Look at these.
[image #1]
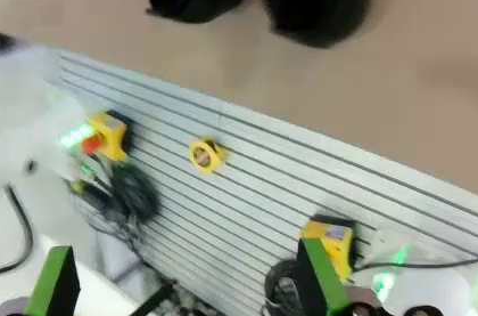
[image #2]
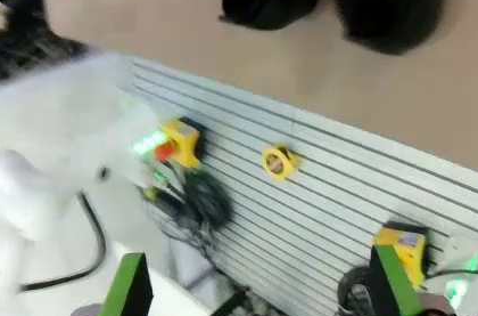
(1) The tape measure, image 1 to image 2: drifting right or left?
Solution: right
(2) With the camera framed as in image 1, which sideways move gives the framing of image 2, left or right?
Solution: left
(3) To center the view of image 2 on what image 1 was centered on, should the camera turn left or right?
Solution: right
